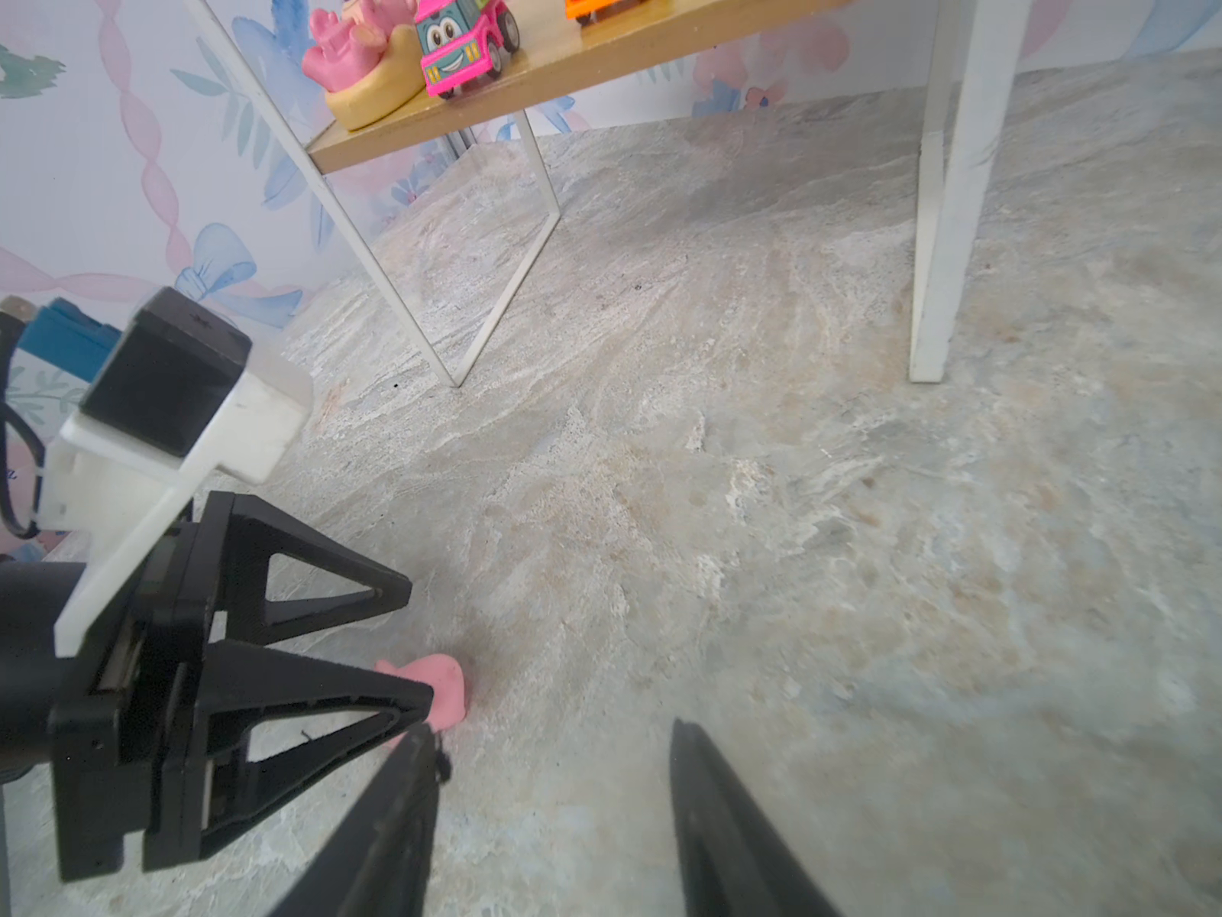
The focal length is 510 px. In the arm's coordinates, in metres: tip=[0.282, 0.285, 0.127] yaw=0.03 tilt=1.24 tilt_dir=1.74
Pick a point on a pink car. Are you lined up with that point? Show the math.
Pink car: pixel (483, 33)
Going straight down, the gripper lands at: (676, 847)
Offset right in the picture ≈ 0.001 m
Offset up in the picture ≈ 0.213 m
Picture right, in the arm's axes = (cos(yaw), sin(yaw)) = (cos(0.03), sin(0.03)) = (1.000, 0.030)
Picture up, in the arm's axes = (-sin(yaw), cos(yaw)) = (-0.030, 1.000)
Move = offset right * picture right + offset up * picture up = 0.001 * (1.000, 0.030) + 0.213 * (-0.030, 1.000) = (-0.005, 0.213) m
Goal = tip + move = (0.282, 0.285) + (-0.005, 0.213) = (0.277, 0.498) m
Length of the move = sqrt((-0.005)^2 + 0.213^2) = 0.213 m
Lined up (within 0.02 m)? 0.213 >= 0.02, so no
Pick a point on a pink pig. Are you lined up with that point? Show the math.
Pink pig: pixel (350, 40)
Going straight down, the gripper lands at: (676, 847)
Offset right in the picture ≈ -0.058 m
Offset up in the picture ≈ 0.249 m
Picture right, in the arm's axes = (cos(yaw), sin(yaw)) = (cos(0.03), sin(0.03)) = (1.000, 0.030)
Picture up, in the arm's axes = (-sin(yaw), cos(yaw)) = (-0.030, 1.000)
Move = offset right * picture right + offset up * picture up = -0.058 * (1.000, 0.030) + 0.249 * (-0.030, 1.000) = (-0.065, 0.247) m
Goal = tip + move = (0.282, 0.285) + (-0.065, 0.247) = (0.217, 0.532) m
Length of the move = sqrt((-0.065)^2 + 0.247^2) = 0.255 m
Lined up (within 0.02 m)? 0.255 >= 0.02, so no
